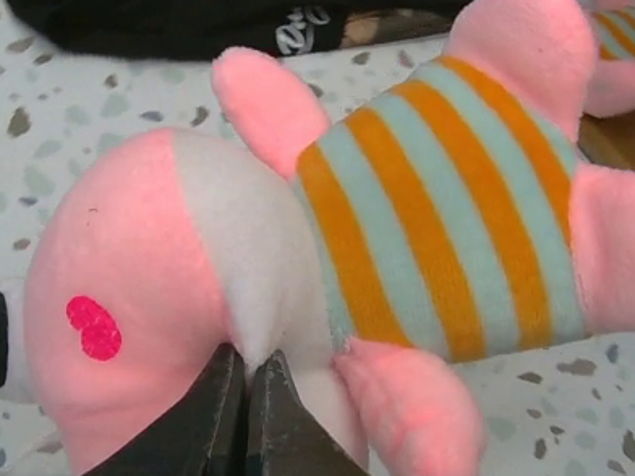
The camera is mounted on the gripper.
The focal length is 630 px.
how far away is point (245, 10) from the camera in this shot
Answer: I'd estimate 50.1 cm.
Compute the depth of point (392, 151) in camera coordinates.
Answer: 16.2 cm.
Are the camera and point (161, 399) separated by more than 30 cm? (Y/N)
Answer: N
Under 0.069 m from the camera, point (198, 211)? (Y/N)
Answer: N
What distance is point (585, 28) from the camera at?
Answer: I'd estimate 16.4 cm.
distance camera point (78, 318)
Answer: The camera is 14.7 cm from point (78, 318).
